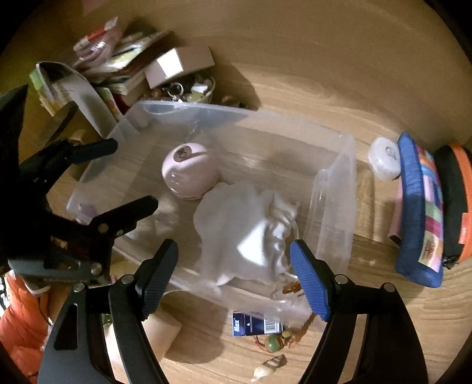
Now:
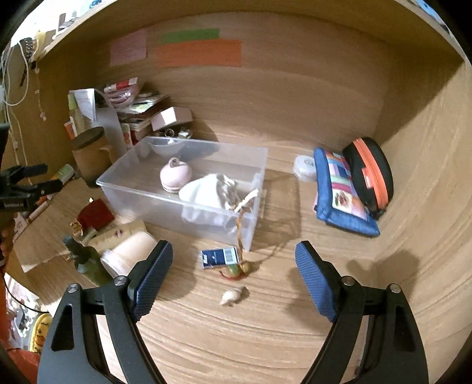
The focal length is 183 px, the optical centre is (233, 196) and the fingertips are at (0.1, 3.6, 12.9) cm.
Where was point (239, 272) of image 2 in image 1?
[279, 347]
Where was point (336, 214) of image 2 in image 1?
[418, 271]
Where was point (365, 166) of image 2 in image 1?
[467, 210]
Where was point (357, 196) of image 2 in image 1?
[442, 241]
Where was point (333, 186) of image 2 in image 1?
[425, 226]
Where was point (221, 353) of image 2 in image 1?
out of view
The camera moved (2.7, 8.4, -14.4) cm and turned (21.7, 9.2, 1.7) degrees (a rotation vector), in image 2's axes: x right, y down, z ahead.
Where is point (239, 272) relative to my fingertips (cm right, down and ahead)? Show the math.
Match in image 1: (279, 347)
Lens distortion: too large to triangulate
Estimated depth ≈ 21.3 cm
Right of the camera ≈ 0.8 cm
Down from the camera ≈ 9.5 cm
From the fingertips = (right, down, depth) - fingertips = (0.8, 9.5, 21.3) - (0.1, 3.6, 12.9) = (0.7, 5.9, 8.4) cm
Between the fingers? no
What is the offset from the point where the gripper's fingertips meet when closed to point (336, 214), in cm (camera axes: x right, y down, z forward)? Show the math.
Match in image 1: (418, 271)
Lens distortion: too large to triangulate
Estimated depth ≈ 24.0 cm
Right of the camera ≈ 15.5 cm
Down from the camera ≈ 2.7 cm
From the fingertips = (right, down, depth) - fingertips = (15.5, 2.7, 24.0) - (0.1, 3.6, 12.9) = (15.4, -0.9, 11.1) cm
Between the fingers? no
